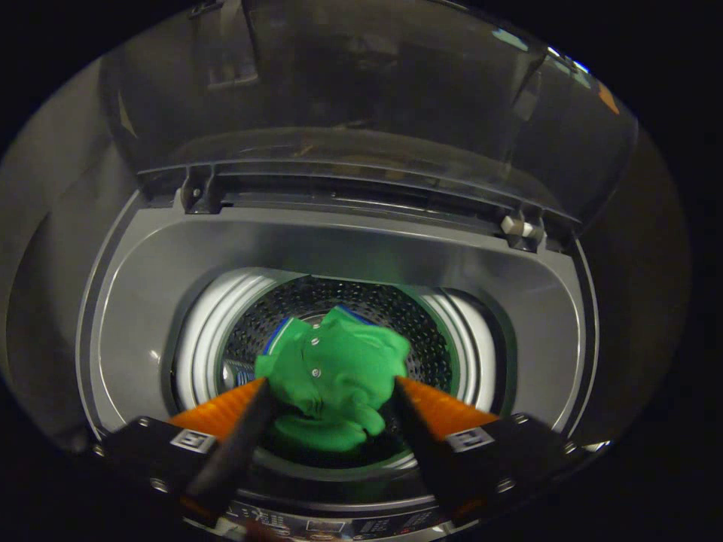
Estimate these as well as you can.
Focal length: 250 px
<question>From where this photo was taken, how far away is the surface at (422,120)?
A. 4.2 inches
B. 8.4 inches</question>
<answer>A.</answer>
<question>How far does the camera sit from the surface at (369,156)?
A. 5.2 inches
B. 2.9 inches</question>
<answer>A.</answer>
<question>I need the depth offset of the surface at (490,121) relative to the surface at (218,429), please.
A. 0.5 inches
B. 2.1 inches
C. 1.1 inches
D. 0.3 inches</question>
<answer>C.</answer>
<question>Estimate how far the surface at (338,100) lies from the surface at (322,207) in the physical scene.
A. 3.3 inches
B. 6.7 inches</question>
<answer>A.</answer>
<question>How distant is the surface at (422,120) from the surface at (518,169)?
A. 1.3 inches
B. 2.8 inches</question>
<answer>B.</answer>
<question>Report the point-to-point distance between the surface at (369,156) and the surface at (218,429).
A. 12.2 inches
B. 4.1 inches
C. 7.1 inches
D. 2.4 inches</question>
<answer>C.</answer>
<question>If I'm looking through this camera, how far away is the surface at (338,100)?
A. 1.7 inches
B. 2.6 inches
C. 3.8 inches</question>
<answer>C.</answer>
